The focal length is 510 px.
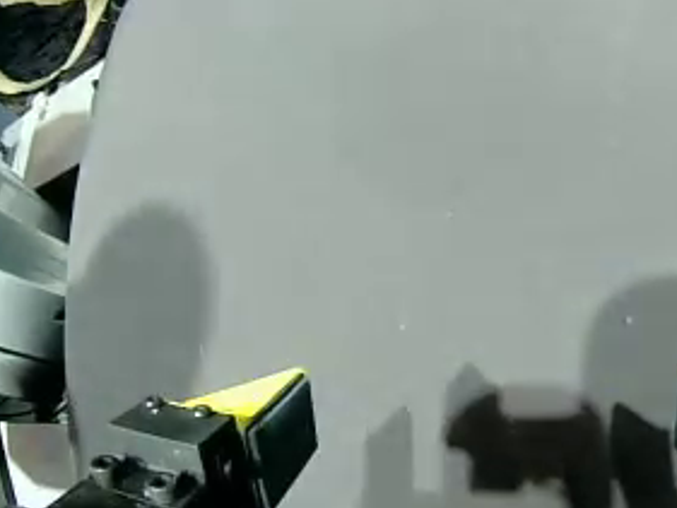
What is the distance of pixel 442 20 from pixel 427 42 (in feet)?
0.06

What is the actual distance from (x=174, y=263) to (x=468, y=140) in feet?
0.61

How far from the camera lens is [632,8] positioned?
22.1cm

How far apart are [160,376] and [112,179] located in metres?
0.16

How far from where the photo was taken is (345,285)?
0.25 meters

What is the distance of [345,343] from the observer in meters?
0.24

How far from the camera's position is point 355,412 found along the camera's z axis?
0.23 m

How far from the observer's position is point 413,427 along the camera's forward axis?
0.706 ft

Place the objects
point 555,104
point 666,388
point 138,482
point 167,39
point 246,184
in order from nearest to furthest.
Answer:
point 138,482
point 666,388
point 555,104
point 246,184
point 167,39

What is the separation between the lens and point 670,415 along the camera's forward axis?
0.549ft

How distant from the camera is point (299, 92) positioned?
0.30m

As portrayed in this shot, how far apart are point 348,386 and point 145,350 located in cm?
13.8

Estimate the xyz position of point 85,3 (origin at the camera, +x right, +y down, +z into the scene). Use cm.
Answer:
(-94.8, -79.4, 147.8)

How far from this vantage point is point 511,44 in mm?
247

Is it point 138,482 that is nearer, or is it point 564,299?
point 138,482

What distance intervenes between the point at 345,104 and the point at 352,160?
3.7 centimetres

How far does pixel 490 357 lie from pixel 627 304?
63 mm

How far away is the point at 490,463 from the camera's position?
0.644 ft

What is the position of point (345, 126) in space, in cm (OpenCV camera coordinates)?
(0.3, -6.9, 27.6)

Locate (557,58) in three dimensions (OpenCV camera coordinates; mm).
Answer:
(110, -102, 233)

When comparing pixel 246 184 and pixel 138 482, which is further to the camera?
pixel 246 184

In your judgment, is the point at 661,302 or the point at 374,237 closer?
the point at 661,302

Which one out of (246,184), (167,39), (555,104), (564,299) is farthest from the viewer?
(167,39)
